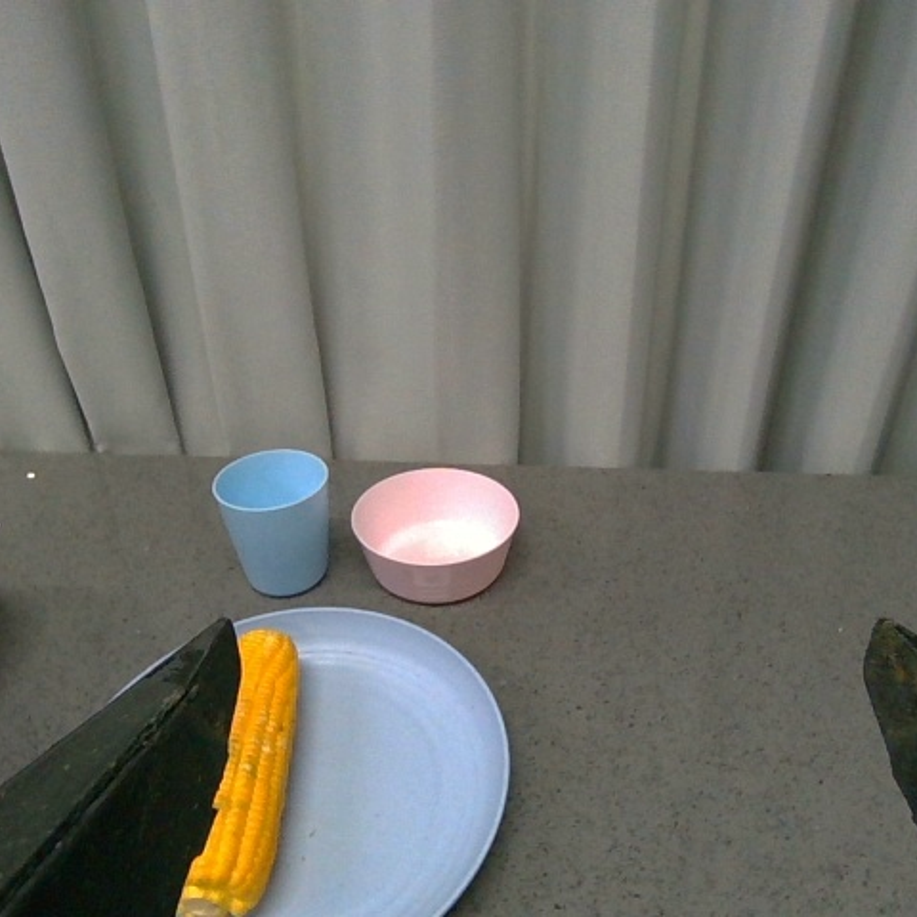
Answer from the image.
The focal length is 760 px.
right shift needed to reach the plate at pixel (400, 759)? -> no
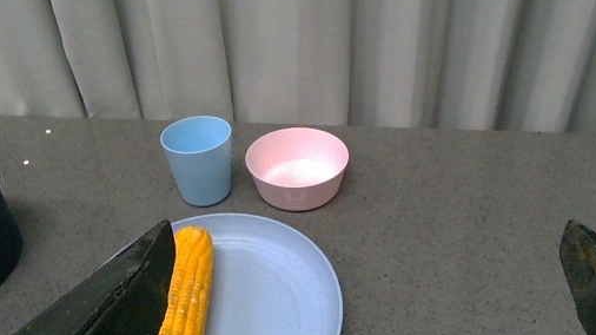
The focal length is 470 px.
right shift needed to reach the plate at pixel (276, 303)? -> no
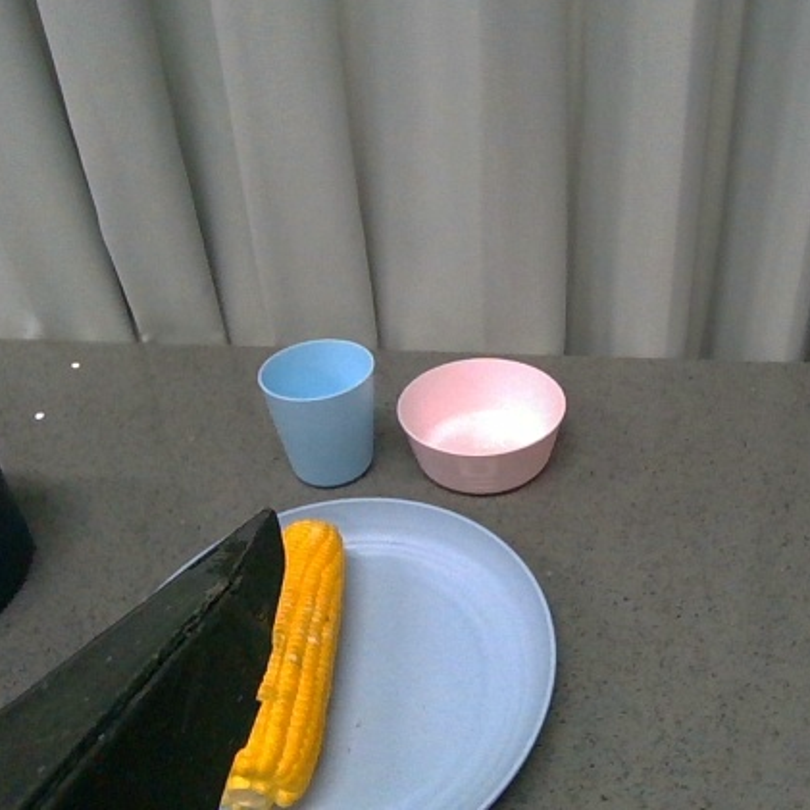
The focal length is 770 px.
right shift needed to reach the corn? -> no
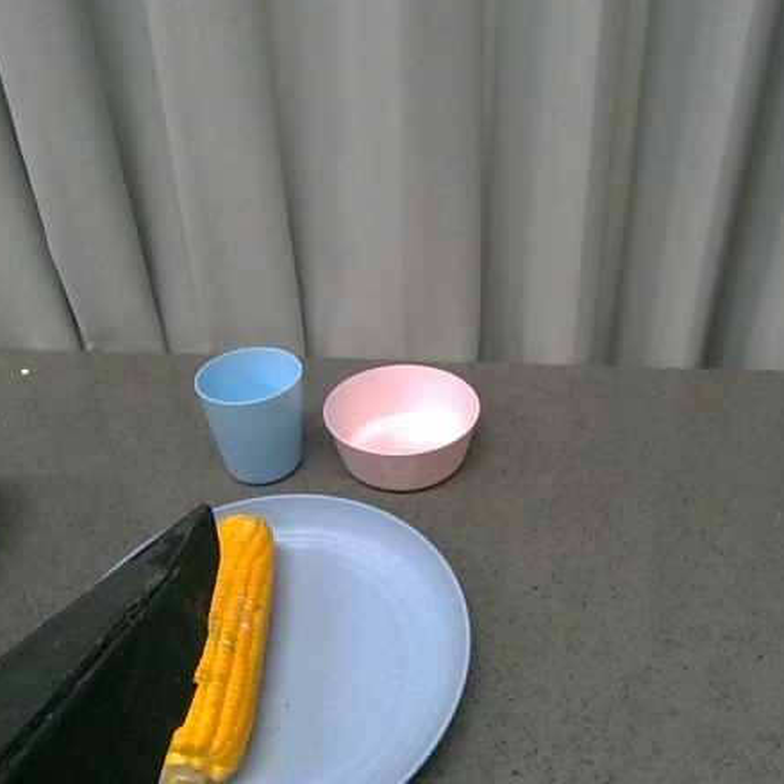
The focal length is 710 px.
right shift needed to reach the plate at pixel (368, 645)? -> no
